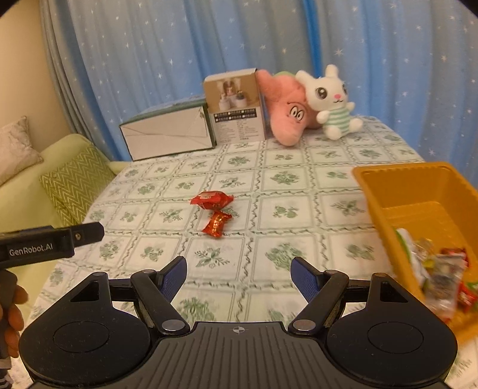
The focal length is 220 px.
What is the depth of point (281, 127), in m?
0.502
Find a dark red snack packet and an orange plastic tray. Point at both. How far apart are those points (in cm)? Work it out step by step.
Dark red snack packet: pixel (214, 227), depth: about 33.4 cm
Orange plastic tray: pixel (427, 199), depth: about 28.7 cm
Difference across the image: about 36.8 cm
Depth difference = 33.4 - 28.7 = 4.7 cm
Distance = sqrt(difference across the image^2 + depth difference^2) = sqrt(36.8^2 + 4.7^2) = 37.1 cm
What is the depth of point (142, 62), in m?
0.818
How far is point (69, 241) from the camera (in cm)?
12.8
